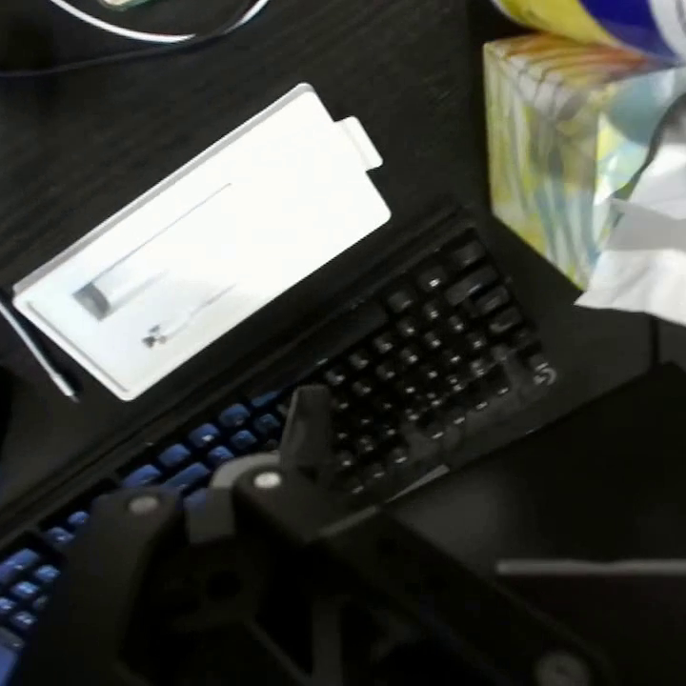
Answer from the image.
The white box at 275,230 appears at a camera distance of 43cm.
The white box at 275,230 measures 10cm across.
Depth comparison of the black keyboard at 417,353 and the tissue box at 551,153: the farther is the black keyboard.
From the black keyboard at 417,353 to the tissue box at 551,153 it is 16cm.
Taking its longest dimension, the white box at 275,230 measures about 22cm.
